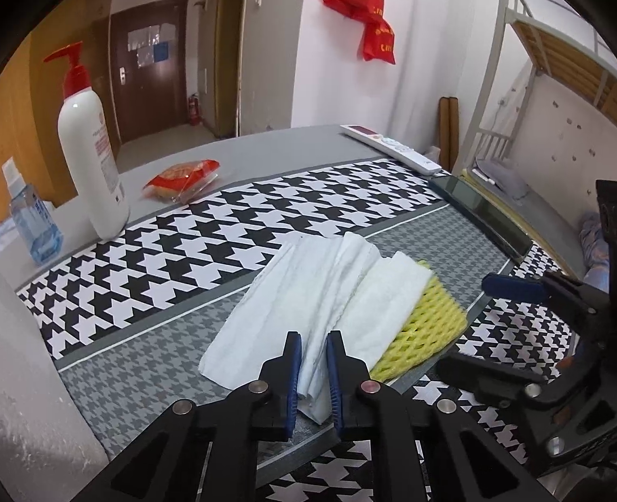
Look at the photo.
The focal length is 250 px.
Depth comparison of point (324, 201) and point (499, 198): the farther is point (499, 198).
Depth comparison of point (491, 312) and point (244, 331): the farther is point (491, 312).
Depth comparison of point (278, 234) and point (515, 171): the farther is point (515, 171).
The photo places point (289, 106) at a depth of 114 centimetres.
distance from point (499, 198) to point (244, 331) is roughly 139 centimetres
